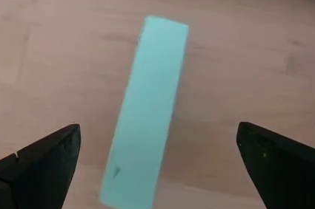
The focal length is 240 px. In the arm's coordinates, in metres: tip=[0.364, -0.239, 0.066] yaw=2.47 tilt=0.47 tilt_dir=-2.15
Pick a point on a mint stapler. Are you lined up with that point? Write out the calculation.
Mint stapler: at (145, 111)
Going straight down, the gripper lands at: (156, 130)
Gap right in the image: about -0.006 m
Gap up in the image: about 0.009 m
Image right, in the arm's axes = (cos(yaw), sin(yaw)) = (cos(2.47), sin(2.47)) = (-0.783, 0.622)
Image up, in the arm's axes = (-sin(yaw), cos(yaw)) = (-0.622, -0.783)
Move = gap right * image right + gap up * image up = -0.006 * (-0.783, 0.622) + 0.009 * (-0.622, -0.783) = (-0.001, -0.011) m
New position = tip + move = (0.364, -0.239) + (-0.001, -0.011) = (0.363, -0.250) m
Distance to move = sqrt((-0.001)^2 + (-0.011)^2) = 0.011 m
Lined up (within 0.02 m)? 0.011 < 0.02, so yes
